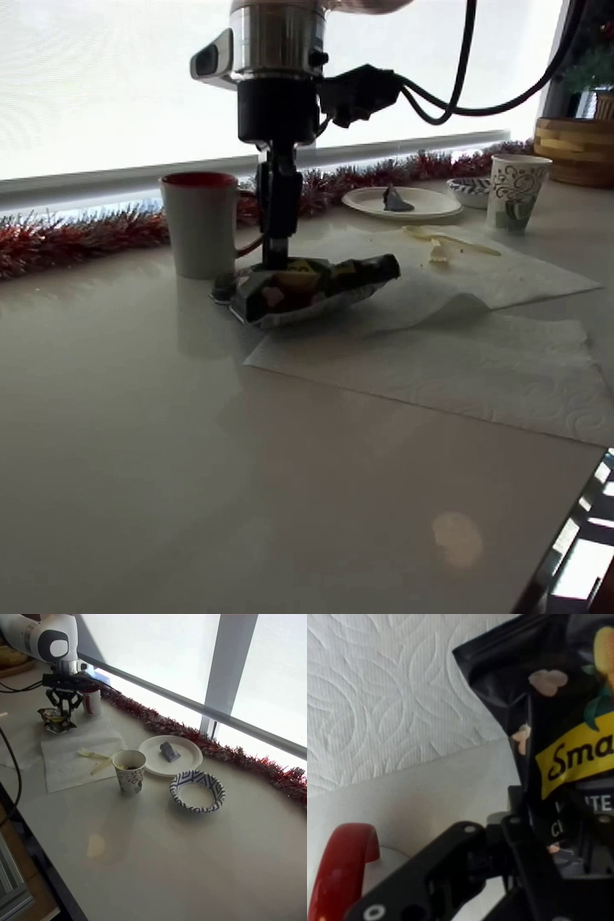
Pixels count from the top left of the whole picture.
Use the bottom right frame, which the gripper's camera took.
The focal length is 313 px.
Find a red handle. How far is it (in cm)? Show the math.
Pixel: (344, 870)
Edge pixels: (319, 866), (364, 881)
Apparent span = √((364 − 319)² + (881 − 866)²) = 47 px
Actual span ≈ 1.7 cm
Distance from the camera = focal length × actual span / apparent span = 313 × 1.7 / 47 = 11.3 cm
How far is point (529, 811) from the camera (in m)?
0.149
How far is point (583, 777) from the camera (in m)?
0.156
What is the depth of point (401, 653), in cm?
15.8
